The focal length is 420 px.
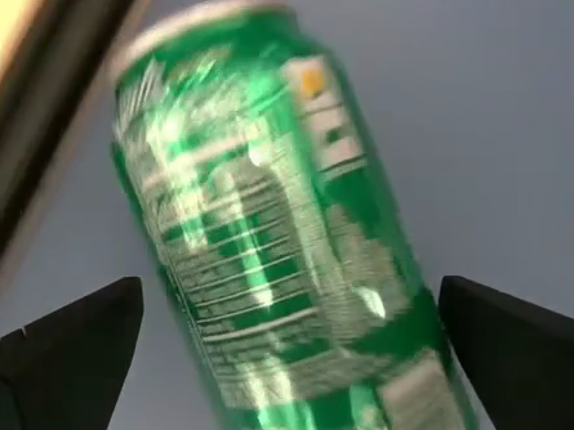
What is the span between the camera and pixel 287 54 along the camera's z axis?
0.267ft

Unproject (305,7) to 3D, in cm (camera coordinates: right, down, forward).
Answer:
(0.6, -7.8, 15.9)

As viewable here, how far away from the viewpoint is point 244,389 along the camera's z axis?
3.21 inches

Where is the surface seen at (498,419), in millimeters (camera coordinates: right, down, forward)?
(44, 42, 89)

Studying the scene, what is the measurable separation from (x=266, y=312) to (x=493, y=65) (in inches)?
5.56

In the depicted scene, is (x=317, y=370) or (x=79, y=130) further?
(x=79, y=130)

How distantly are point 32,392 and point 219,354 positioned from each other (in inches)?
1.35

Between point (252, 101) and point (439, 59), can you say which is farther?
point (439, 59)

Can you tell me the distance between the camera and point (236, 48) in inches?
3.16

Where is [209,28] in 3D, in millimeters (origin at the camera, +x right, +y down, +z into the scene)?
(-15, -37, 81)

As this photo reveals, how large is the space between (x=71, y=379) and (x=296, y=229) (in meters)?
0.048

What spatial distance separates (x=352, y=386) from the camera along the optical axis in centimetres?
7.8

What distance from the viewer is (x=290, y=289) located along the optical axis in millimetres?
78

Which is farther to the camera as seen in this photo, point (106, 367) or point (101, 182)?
point (101, 182)

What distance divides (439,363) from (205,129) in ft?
0.218

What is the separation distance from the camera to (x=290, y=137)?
7.9 cm

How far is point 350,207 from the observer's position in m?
0.082

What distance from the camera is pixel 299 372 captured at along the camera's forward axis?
0.079 metres

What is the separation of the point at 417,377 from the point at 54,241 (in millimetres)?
132

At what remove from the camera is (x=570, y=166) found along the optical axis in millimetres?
168

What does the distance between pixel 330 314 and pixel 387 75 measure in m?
0.114
